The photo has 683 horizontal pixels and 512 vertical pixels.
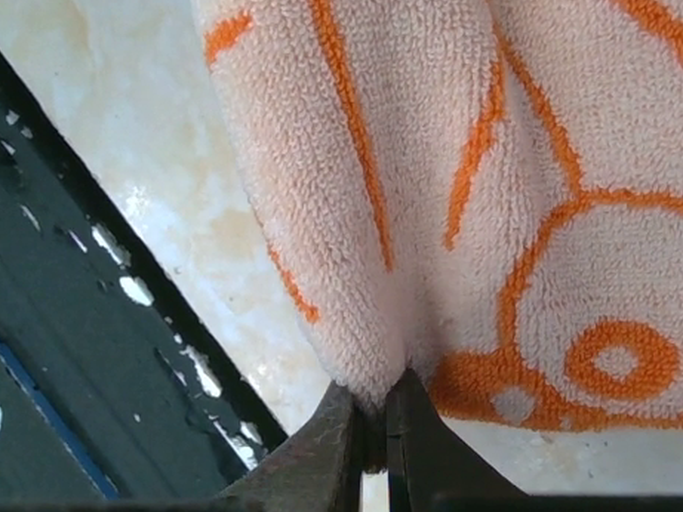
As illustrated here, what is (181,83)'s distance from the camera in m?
0.177

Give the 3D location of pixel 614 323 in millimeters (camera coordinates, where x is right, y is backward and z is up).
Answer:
(59, -132, -14)

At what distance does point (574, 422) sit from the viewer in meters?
0.141

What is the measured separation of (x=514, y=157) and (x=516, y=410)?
5.8cm

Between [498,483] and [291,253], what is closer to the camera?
[498,483]

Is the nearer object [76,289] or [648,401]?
[648,401]

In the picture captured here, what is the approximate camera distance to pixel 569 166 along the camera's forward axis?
12.9 centimetres

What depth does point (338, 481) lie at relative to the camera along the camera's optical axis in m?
0.082

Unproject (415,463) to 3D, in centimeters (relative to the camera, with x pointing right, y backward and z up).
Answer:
(1.0, -8.6, -2.9)

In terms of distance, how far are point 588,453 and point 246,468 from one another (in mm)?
101

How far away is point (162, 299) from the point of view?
195 mm

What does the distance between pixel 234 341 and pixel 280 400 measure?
2.2 centimetres

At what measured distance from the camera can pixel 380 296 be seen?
0.423 ft

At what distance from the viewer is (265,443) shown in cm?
19.0

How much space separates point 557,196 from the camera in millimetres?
131

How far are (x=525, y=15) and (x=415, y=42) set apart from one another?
2.4 cm

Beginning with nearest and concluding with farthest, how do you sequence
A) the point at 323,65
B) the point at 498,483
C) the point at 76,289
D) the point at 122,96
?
the point at 498,483 < the point at 323,65 < the point at 122,96 < the point at 76,289

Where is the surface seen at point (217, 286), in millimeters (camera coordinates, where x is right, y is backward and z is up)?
(-35, -186, -9)

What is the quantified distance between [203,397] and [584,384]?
4.42 inches

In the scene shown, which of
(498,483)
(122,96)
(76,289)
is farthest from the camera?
(76,289)

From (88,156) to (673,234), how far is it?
160mm

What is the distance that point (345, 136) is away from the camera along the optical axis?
0.411 feet

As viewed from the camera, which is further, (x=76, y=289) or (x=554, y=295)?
(x=76, y=289)
